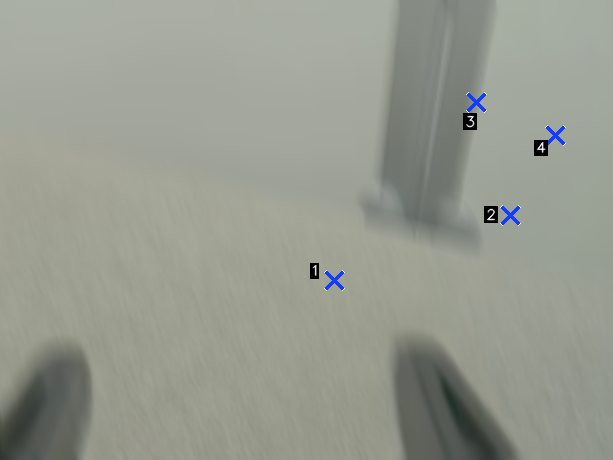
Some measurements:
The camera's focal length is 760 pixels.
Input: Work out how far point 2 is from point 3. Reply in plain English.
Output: The 3D distance between point 2 and point 3 comes to 10.2 cm.
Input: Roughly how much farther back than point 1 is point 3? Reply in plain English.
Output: The distance from the camera to point 3 exceeds that to point 1 by 34.2 cm.
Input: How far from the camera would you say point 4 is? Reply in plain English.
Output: In camera coordinates, point 4 has a depth of 64.7 cm.
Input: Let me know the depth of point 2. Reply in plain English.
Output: The photo places point 2 at a depth of 68.9 cm.
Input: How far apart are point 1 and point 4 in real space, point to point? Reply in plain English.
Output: The distance of point 1 from point 4 is about 38.6 cm.
